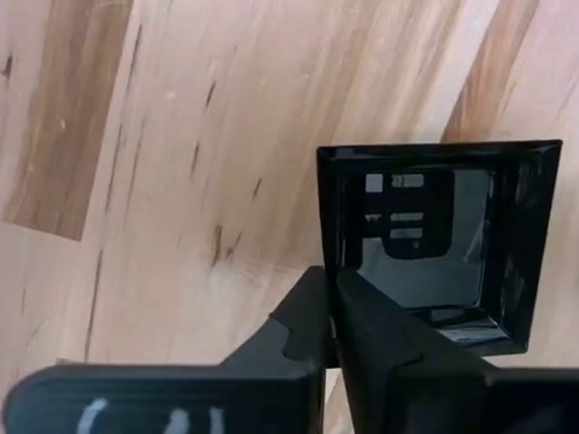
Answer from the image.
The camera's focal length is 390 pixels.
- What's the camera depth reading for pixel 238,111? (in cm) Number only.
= 10.4
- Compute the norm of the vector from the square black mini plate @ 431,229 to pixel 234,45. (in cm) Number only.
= 7.2
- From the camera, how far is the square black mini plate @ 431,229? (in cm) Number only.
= 10.8
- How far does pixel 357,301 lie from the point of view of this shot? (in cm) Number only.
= 8.3
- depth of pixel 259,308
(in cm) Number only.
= 12.1
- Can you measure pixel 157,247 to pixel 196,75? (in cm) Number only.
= 4.9
